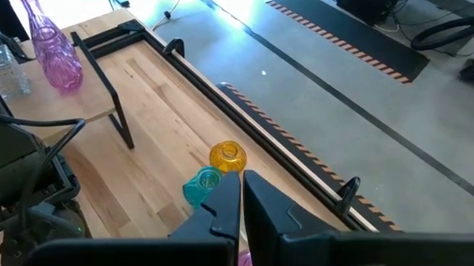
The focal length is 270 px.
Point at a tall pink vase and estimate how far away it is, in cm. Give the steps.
Pixel: (55, 52)
Endpoints: (33, 45), (60, 31)
Size in the image = √((60 − 33)² + (45 − 31)²) = 30 px
Physical size ≈ 5.0 cm
Distance = focal length × physical size ÷ size in the image = 270 × 5.0 ÷ 30 = 45.0 cm
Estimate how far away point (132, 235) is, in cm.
49.4
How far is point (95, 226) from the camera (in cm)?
49.7
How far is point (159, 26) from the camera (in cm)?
228.0
